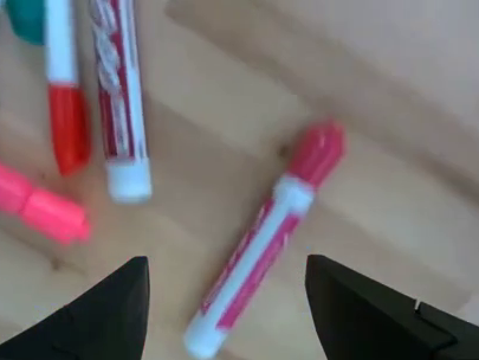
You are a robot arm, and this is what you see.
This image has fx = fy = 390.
Operator: If this image were projected onto a see-through screen, is the pink dry-erase marker at (x=316, y=159) on the right or left for viewers on the projector's side? Return JSON.
Robot: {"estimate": "right"}
Operator: Would the white-and-magenta dry-erase marker at (x=114, y=24) have to move rightward in the image to sit directly above or below the pink dry-erase marker at (x=316, y=159)? Return JSON.
Robot: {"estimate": "yes"}
